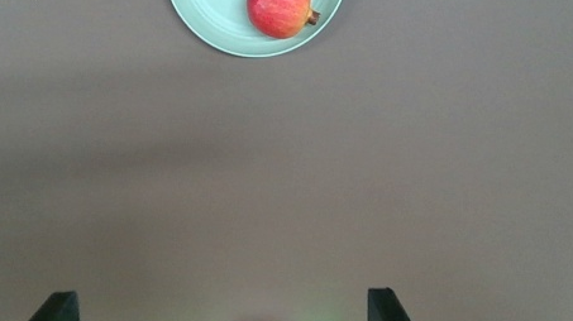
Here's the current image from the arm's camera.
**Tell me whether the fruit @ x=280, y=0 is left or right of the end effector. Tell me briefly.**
To line up with the fruit @ x=280, y=0, the gripper must shift right.

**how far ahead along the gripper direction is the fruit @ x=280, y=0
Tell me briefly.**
Along the gripper's pointing direction, the fruit @ x=280, y=0 lies ahead of the fingertips by 15.8 in.

